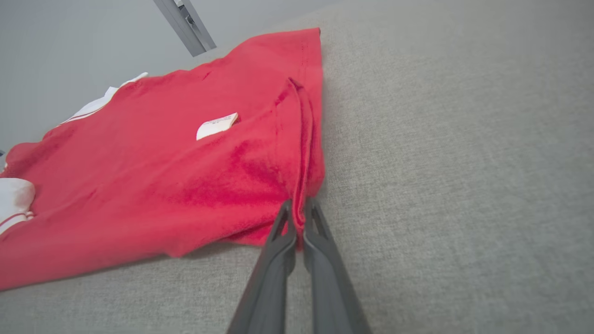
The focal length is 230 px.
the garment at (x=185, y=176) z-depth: 0.134 m
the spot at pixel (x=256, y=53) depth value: 0.198 m
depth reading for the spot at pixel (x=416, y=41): 0.168 m
